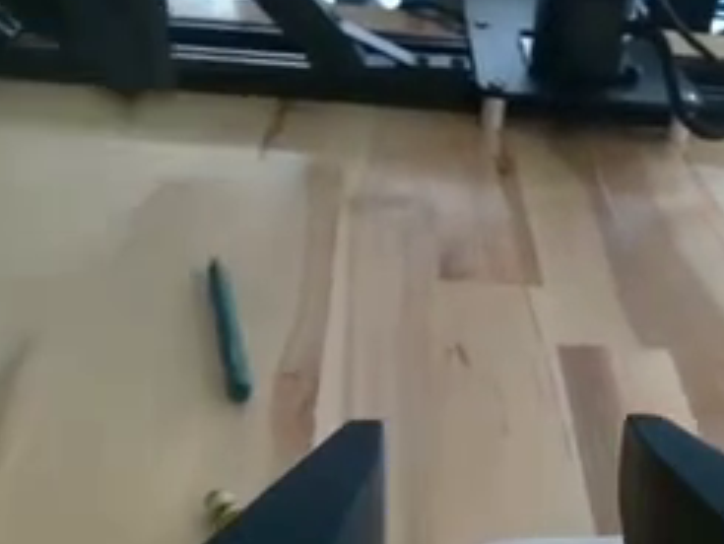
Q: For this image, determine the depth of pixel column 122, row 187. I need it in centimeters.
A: Maybe 44.1cm.
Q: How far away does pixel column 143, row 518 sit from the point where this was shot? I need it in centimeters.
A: Looks like 27.5cm.
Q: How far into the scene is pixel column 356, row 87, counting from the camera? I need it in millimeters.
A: Close to 535mm.
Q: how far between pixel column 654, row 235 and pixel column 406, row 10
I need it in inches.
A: I get 10.2in.
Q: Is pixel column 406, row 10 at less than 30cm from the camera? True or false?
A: false
